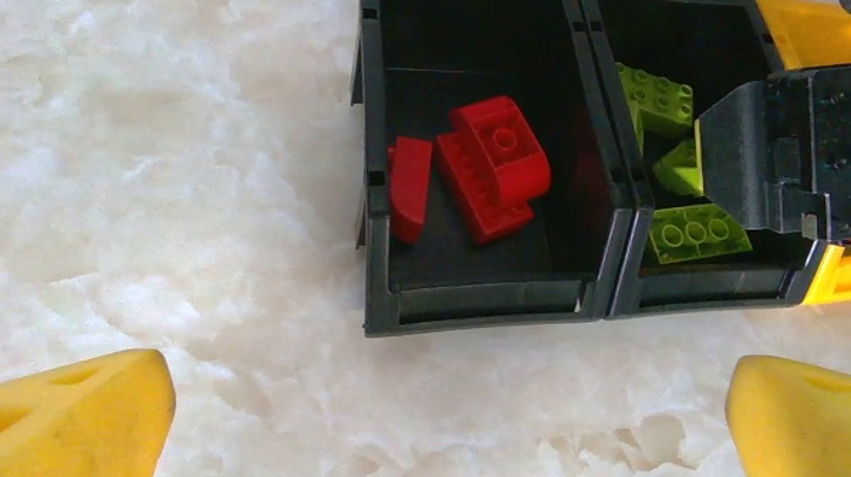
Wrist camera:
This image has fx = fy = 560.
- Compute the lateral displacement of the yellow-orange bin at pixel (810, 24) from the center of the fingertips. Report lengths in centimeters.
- 22.9 cm to the right
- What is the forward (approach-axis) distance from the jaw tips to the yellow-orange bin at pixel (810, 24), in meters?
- 0.291 m
